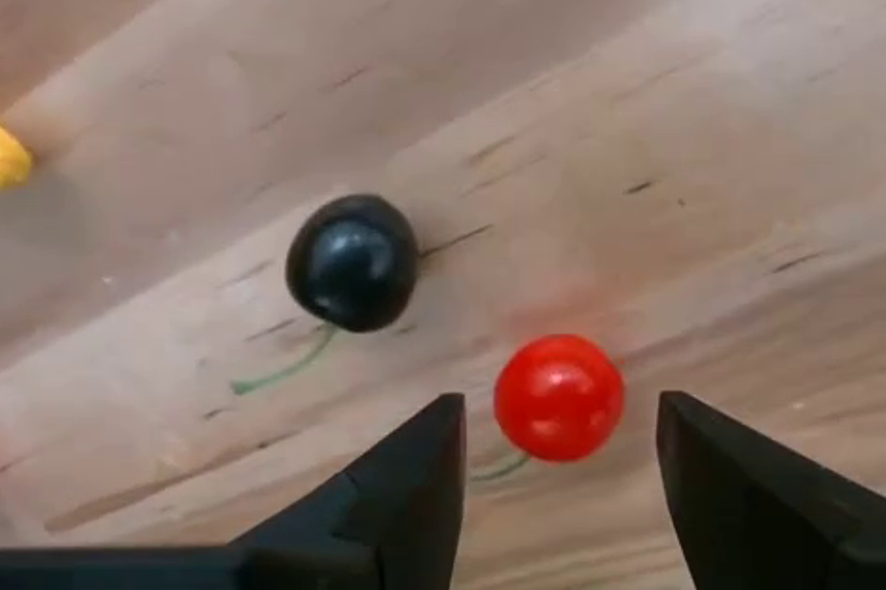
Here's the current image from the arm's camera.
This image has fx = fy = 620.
Prompt: Which horizontal direction does the red ball at (560, 387) take toward the dark ball at (353, 255) in this image, right or left?
Response: Left.

Prompt: If someone slid the dark ball at (353, 255) over to the red ball at (560, 387), would it travel up or down in the frame?
Response: Down.

Prompt: Is advancing the gripper 2 cm enough to take its fingertips past the dark ball at (353, 255)?
Response: Yep.

